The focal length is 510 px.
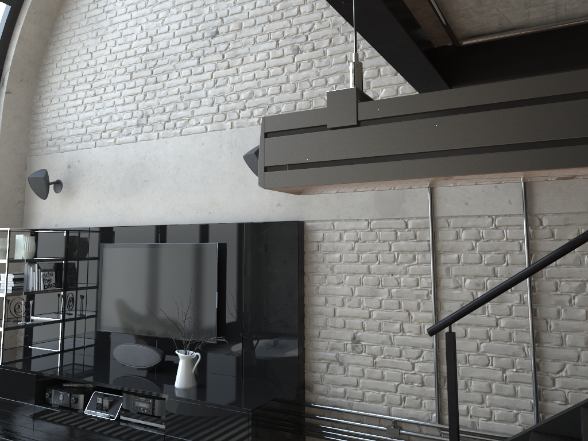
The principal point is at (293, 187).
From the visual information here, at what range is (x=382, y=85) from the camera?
3.63 metres

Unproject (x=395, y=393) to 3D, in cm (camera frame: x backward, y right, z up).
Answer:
(-337, 67, -137)

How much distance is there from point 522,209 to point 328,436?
203cm

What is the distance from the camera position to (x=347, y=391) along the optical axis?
3.53 m

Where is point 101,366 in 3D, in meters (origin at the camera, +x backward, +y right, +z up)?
(-4.21, -1.59, -1.48)

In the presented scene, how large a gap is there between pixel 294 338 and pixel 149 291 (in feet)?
4.54

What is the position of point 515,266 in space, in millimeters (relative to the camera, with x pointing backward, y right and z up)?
(-3104, 1352, -484)

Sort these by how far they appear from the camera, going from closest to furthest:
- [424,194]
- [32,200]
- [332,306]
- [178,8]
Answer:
[424,194]
[332,306]
[178,8]
[32,200]

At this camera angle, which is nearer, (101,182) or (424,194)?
(424,194)

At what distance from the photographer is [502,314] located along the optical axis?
3106 mm

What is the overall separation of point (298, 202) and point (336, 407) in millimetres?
1473

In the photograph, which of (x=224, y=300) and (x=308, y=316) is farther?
(x=224, y=300)

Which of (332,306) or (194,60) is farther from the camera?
(194,60)

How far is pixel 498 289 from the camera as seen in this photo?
89.6 inches

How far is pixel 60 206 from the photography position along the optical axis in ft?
17.0

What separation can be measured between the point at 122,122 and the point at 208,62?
1.11m

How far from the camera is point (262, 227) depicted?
153 inches

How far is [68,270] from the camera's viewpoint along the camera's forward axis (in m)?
4.88

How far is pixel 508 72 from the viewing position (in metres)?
2.25

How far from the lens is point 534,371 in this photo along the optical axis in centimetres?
296

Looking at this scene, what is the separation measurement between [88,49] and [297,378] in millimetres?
3840

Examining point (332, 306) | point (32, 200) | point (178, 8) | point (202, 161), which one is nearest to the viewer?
point (332, 306)

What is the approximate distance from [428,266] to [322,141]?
2.78 metres
